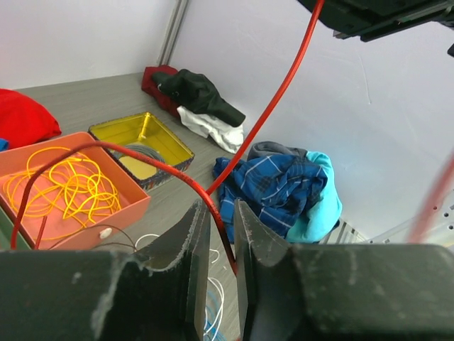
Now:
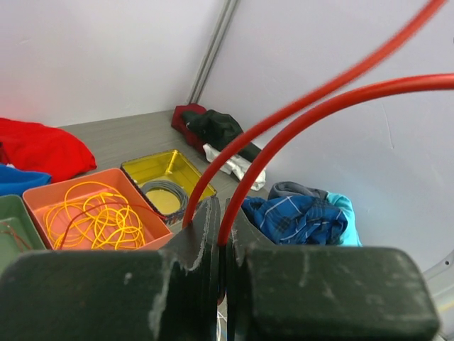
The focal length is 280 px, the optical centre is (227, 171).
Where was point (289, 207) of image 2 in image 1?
[270, 167]
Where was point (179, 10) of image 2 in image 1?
out of view
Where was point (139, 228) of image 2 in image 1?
[114, 194]
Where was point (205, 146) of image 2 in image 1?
[179, 109]
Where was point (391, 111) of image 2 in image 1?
[370, 64]
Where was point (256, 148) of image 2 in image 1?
[233, 108]
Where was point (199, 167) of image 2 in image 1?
[175, 130]
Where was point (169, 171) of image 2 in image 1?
[142, 136]
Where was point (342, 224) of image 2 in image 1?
[322, 180]
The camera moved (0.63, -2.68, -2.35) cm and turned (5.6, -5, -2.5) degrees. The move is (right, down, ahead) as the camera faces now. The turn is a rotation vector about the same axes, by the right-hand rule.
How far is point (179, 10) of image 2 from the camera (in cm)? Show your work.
Same point in image 1: out of view, so can't triangulate
Depth ≈ 71.2 cm
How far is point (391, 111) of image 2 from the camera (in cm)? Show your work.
Same point in image 1: (370, 64)
Lens distortion: small
Without the rotation = (370, 64) rotated by (-5.6, 5, 2.5) degrees = (401, 97)
Disparity in y = 97 − 111 = -14 px
Pixels from centre = 97 − 171 = -74 px
Depth = (focal length × move down − pixels from centre × move ahead) / disparity = (280 × (-2.68) − (-74) × (-2.35)) / (-14) = (-750.4 − 173.9) / (-14) = -924.3 / (-14) = 66.0 cm
